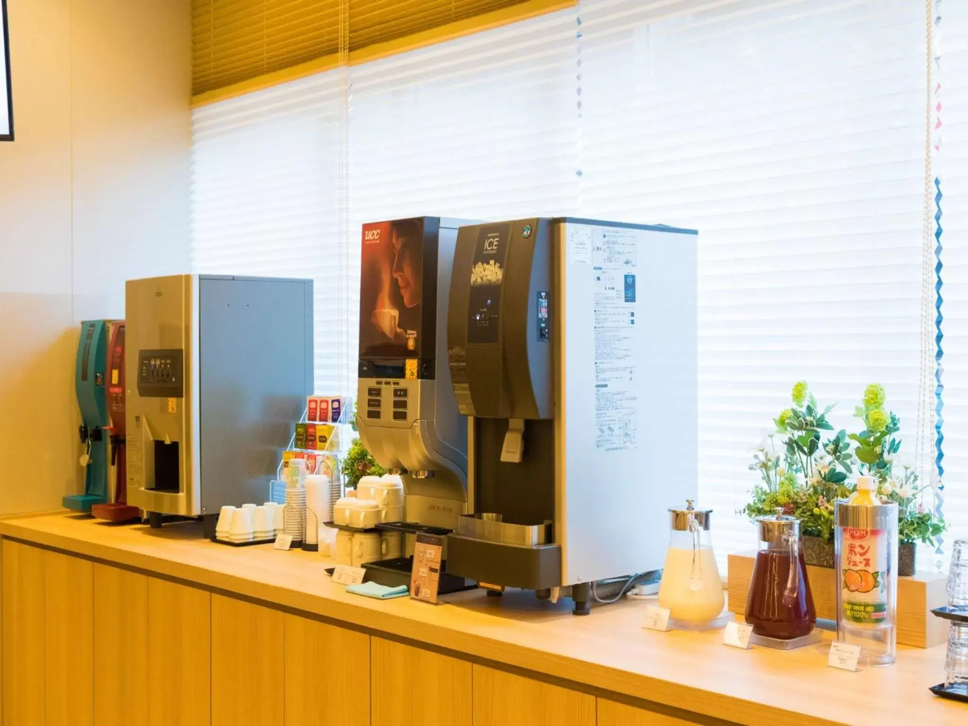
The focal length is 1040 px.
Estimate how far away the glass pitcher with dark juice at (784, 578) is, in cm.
203.9
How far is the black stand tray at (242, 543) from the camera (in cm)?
323.8
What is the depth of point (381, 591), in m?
2.430
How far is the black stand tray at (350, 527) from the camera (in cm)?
271.5
